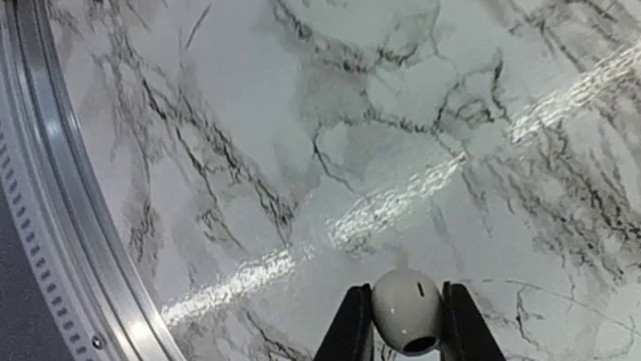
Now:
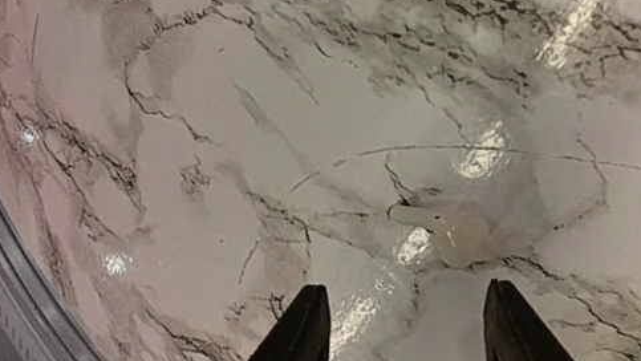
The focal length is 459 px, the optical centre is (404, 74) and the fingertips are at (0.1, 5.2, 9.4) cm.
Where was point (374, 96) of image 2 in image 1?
[531, 249]
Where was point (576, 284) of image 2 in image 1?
out of view
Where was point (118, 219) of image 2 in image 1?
[253, 238]
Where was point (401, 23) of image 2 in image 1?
[570, 213]
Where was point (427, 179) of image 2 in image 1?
[539, 309]
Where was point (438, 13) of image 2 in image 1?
[594, 217]
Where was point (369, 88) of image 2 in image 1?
[530, 244]
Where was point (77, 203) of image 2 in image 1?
[203, 202]
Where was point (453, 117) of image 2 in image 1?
[572, 280]
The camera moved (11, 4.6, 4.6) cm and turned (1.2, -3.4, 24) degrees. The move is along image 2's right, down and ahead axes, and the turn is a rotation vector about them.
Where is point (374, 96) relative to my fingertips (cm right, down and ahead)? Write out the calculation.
Match in image 1: (531, 249)
Lens distortion: too large to triangulate
Depth ≈ 14.7 cm
Right of the camera = (x - centre x) · depth / focal length = (374 - 404) · 14.7 / 459 = -1.0 cm
Down from the camera = (y - centre y) · depth / focal length = (96 - 74) · 14.7 / 459 = 0.7 cm
From the fingertips = (right, down, depth) - fingertips = (-1.0, 0.7, 14.7) - (0.1, 5.2, 9.4) = (-1.1, -4.5, 5.3) cm
Would closing now pinch that exact spot? no
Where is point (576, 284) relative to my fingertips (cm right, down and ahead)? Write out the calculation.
Match in image 1: out of view, so can't triangulate
Depth ≈ 12.6 cm
Right of the camera ≈ 5.4 cm
Down from the camera ≈ 6.6 cm
From the fingertips = (right, down, depth) - fingertips = (5.4, 6.6, 12.6) - (0.1, 5.2, 9.4) = (5.3, 1.4, 3.2) cm
Would closing now pinch that exact spot? no
